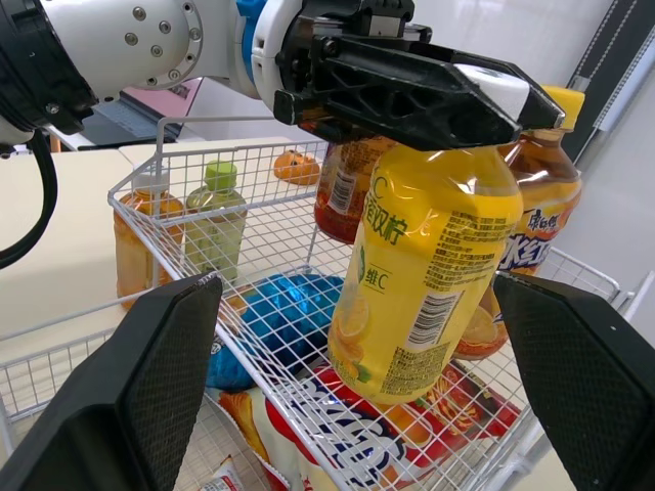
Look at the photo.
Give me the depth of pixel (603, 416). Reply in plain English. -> From the lens, pixel (603, 416) is about 2.5in away.
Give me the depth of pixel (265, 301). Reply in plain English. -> From the lens, pixel (265, 301) is about 12.4in away.
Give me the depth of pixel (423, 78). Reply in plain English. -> From the lens, pixel (423, 78) is about 4.4in away.
